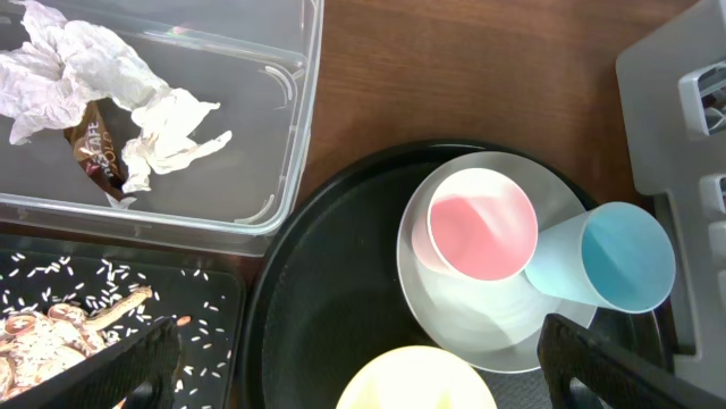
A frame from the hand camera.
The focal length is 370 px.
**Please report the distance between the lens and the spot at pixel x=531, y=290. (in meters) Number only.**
0.326

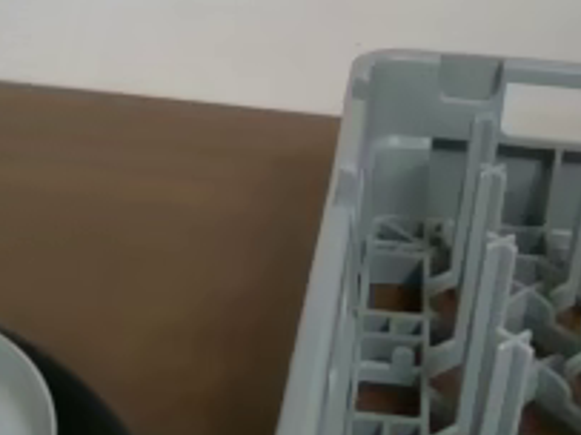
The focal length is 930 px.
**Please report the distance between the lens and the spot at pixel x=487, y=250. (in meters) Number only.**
0.307

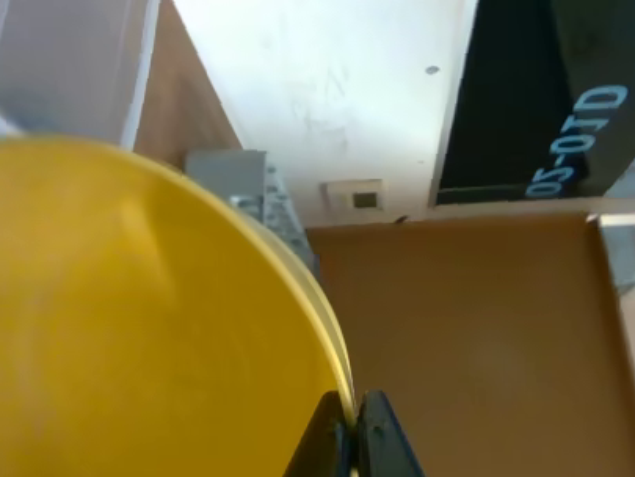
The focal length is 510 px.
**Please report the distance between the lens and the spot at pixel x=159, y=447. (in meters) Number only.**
0.146

